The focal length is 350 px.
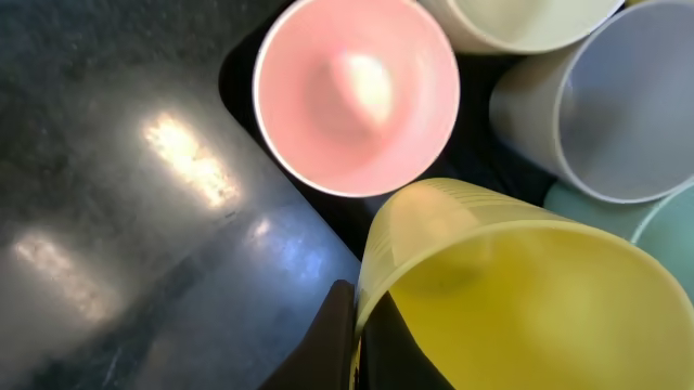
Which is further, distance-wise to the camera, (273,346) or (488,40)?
(273,346)

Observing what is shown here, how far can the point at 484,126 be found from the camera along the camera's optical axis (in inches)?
8.59

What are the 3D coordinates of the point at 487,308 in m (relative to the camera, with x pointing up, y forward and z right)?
(-0.046, 0.144, 0.061)

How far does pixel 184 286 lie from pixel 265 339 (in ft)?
0.217

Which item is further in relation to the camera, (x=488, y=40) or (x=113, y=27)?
(x=113, y=27)

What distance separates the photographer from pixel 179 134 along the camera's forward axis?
0.698ft

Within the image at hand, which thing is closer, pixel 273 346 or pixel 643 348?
pixel 643 348

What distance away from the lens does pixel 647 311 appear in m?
0.096

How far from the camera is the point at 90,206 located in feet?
0.719

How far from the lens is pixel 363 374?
0.205 feet

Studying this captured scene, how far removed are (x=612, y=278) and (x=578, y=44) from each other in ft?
0.279

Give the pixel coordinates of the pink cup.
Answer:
(356, 92)

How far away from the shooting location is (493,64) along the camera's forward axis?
0.210m

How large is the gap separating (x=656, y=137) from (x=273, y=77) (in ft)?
0.532

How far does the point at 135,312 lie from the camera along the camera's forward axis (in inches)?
9.29

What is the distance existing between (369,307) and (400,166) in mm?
83

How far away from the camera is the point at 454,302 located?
0.501 ft

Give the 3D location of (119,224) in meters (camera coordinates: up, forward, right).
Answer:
(-0.018, 0.223, -0.140)
